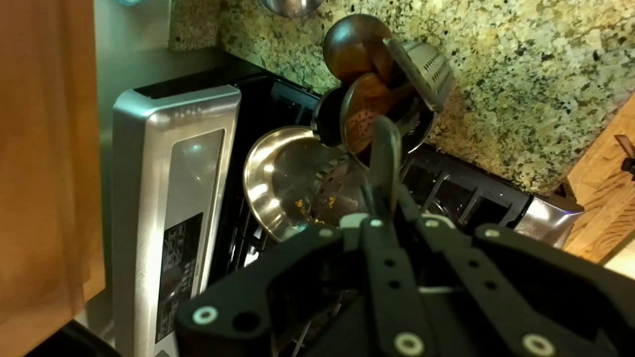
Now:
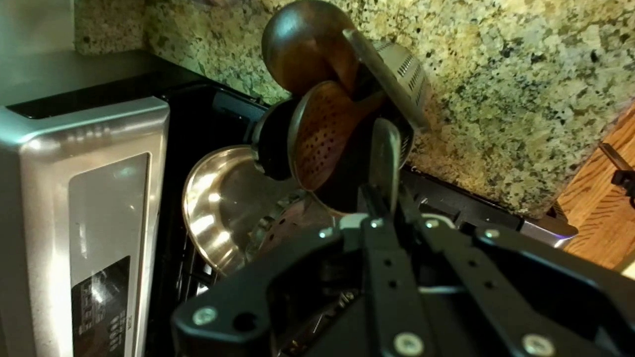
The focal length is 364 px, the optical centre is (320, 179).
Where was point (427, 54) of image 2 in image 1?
[453, 52]
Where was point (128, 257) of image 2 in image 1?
[202, 213]
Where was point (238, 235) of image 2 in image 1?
[286, 203]
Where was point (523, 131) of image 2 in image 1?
[534, 118]
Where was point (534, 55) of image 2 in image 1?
[544, 54]
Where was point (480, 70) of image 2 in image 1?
[498, 66]
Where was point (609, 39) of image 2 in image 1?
[609, 41]
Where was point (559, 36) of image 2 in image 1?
[566, 38]
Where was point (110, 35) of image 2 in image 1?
[194, 35]
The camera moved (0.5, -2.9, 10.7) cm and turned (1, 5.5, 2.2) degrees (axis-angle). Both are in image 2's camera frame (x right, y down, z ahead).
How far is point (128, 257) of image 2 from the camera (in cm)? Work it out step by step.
Same point in image 1: (202, 213)
Lens distortion: small
Without the rotation = (202, 213) rotated by (-1, -5.5, -2.2) degrees = (163, 226)
Disparity in x = 163 − 128 = 35 px
Pixels from centre = 163 − 320 = -157 px
Depth = (focal length × move right − pixels from centre × move ahead) / disparity = (364 × 0.5 − (-157) × 10.7) / 35 = (182 − (-1679.9)) / 35 = 1861.9 / 35 = 53.2 cm
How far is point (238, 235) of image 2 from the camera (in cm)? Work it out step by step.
Same point in image 1: (286, 203)
Lens distortion: small
Without the rotation = (286, 203) rotated by (-1, -5.5, -2.2) degrees = (251, 212)
Disparity in y = 212 − 235 = -23 px
Pixels from centre = 212 − 179 = 33 px
Depth = (focal length × move down − pixels from centre × move ahead) / disparity = (364 × (-2.9) − 33 × 10.7) / (-23) = (-1055.6 − 353.1) / (-23) = -1408.7 / (-23) = 61.2 cm
